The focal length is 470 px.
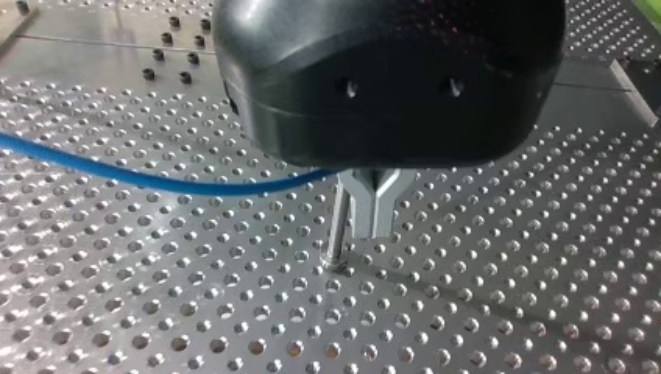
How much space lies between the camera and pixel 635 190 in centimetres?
36.2

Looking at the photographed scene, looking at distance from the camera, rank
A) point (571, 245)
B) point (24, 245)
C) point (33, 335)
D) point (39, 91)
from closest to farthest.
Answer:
point (33, 335) < point (24, 245) < point (571, 245) < point (39, 91)

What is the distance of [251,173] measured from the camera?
0.336 meters

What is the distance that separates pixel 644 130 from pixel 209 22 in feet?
1.353

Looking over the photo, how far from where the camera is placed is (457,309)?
27.9cm

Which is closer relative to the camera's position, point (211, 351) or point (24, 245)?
point (211, 351)

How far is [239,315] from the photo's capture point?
0.263m

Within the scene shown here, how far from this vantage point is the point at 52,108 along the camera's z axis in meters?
0.364

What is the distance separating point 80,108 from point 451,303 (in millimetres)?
308

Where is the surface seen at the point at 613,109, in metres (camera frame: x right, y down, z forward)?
(0.253, -0.084, 0.434)

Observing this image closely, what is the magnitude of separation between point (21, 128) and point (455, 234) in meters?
0.319

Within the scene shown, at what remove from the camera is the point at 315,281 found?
283mm

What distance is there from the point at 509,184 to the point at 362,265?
13.9 cm

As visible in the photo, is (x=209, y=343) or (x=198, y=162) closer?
(x=209, y=343)

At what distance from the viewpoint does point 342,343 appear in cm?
25.8

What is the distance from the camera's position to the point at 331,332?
0.858 ft

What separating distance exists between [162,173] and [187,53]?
15.2 cm

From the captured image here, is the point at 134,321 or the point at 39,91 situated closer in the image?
the point at 134,321

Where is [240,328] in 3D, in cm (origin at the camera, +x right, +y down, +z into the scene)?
(-5.2, 7.0, 26.1)

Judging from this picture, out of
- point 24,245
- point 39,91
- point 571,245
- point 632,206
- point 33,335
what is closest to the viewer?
point 33,335

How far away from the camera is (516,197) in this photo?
0.346 meters

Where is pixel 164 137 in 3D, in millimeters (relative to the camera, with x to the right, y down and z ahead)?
(-127, -47, 353)
